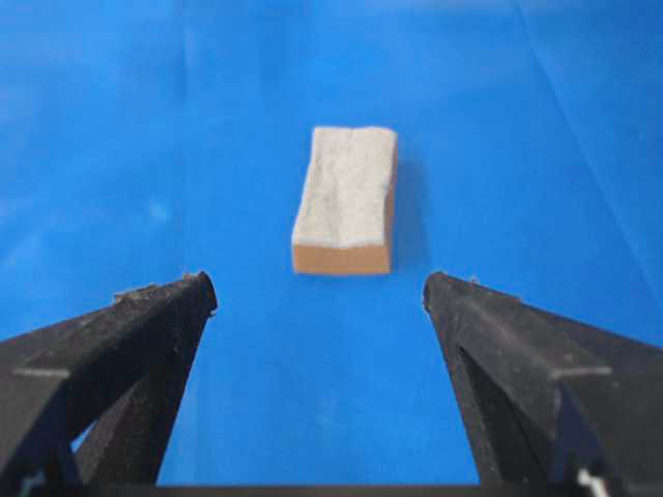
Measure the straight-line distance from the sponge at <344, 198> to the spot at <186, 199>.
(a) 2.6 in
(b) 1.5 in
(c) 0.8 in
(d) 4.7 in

d

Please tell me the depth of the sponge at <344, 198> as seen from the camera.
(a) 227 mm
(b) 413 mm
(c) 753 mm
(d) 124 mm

b

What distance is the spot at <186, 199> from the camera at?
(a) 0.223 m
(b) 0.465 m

b

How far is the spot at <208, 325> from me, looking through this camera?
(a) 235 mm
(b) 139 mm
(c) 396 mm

c

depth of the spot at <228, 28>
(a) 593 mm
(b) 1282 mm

a

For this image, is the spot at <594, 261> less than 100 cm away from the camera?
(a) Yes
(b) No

a

